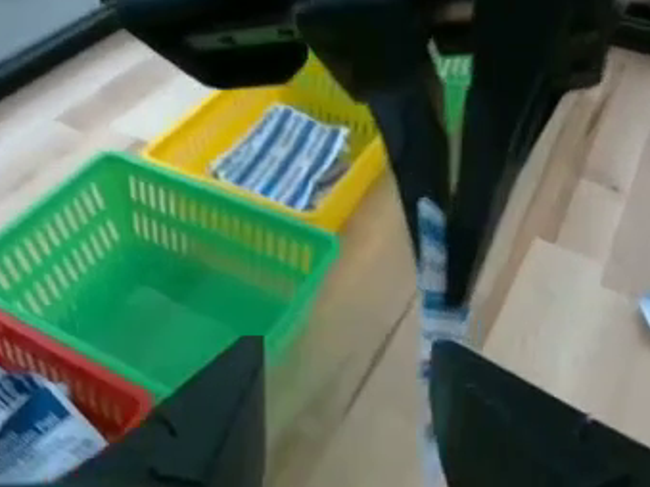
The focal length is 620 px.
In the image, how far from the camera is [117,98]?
48.7 centimetres

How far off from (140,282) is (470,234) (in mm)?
245

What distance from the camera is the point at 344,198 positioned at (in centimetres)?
35.0

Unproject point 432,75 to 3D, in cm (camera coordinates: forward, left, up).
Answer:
(16.6, -2.8, 4.4)

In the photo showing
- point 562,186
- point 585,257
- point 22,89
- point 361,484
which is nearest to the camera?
point 361,484

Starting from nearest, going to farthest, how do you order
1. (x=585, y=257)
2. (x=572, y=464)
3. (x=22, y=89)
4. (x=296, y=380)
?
1. (x=572, y=464)
2. (x=296, y=380)
3. (x=585, y=257)
4. (x=22, y=89)

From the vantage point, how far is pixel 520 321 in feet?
1.126

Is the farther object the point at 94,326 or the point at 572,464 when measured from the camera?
the point at 94,326

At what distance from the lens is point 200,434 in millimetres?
69

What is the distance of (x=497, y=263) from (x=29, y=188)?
0.306 m

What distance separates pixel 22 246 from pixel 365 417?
0.627 feet

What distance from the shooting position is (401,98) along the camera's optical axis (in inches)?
6.19

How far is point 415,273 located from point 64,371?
0.654 feet

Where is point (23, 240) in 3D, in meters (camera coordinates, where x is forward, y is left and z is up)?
(0.307, 0.152, 0.001)

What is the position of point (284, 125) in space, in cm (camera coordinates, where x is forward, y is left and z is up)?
(42.1, 2.8, 7.9)

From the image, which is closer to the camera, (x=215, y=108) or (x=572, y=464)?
(x=572, y=464)

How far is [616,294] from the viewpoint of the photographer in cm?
35.9

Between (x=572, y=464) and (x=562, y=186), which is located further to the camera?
(x=562, y=186)

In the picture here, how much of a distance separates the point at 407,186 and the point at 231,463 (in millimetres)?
100

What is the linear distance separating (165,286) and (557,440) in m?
0.302

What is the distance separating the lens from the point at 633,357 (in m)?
0.328

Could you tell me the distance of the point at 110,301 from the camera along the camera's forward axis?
13.36 inches

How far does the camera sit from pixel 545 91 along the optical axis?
15.7 centimetres
